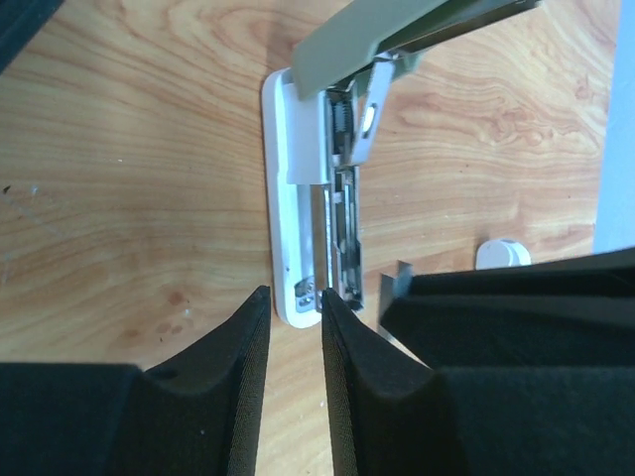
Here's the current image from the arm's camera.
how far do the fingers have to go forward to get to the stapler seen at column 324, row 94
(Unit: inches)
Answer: ~2.1 inches.
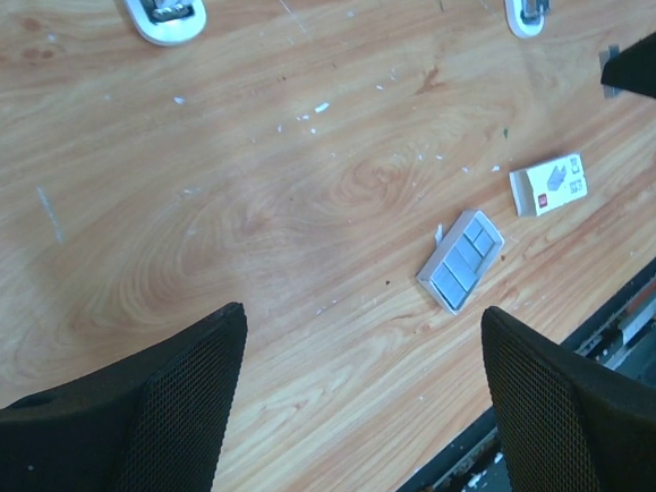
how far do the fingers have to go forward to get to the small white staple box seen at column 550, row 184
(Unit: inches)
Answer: ~6.2 inches.
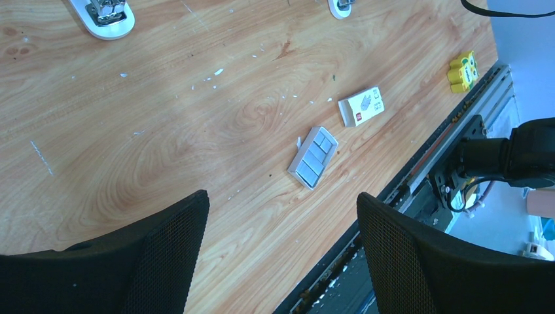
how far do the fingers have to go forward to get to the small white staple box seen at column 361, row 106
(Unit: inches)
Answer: ~6.4 inches.
